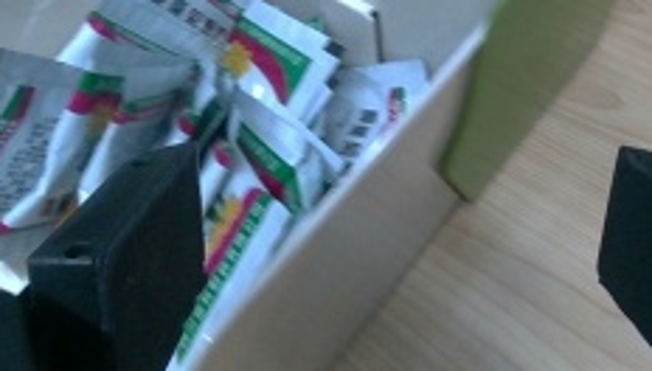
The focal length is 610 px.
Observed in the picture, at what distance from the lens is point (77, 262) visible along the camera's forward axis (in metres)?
0.068

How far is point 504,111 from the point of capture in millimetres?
211

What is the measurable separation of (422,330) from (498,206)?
6.4cm

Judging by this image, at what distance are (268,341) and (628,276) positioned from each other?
89 mm

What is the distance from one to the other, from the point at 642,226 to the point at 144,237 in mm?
73

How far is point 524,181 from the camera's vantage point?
0.871ft

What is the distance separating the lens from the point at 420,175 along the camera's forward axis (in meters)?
0.186

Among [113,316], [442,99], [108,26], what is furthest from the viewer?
[108,26]

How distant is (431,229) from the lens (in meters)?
0.242

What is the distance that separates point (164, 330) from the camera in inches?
3.37

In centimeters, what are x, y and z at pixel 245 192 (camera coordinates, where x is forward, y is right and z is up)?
(18.4, -2.4, -0.2)

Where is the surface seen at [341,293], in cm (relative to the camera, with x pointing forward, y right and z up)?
(18.6, 0.5, -3.2)

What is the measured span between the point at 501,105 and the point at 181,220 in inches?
5.63

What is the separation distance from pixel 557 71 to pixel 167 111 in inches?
6.37

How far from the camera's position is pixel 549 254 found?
248mm

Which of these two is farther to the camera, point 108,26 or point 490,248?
point 490,248

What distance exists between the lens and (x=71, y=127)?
0.683ft

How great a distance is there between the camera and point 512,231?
254 millimetres

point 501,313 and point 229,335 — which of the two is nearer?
point 229,335

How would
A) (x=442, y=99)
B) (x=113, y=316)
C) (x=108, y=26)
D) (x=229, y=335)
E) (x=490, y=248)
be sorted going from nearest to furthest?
(x=113, y=316), (x=229, y=335), (x=442, y=99), (x=108, y=26), (x=490, y=248)

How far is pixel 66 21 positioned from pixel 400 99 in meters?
0.123

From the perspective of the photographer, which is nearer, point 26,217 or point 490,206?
point 26,217

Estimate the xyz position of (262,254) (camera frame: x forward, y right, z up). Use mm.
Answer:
(170, -17, -19)
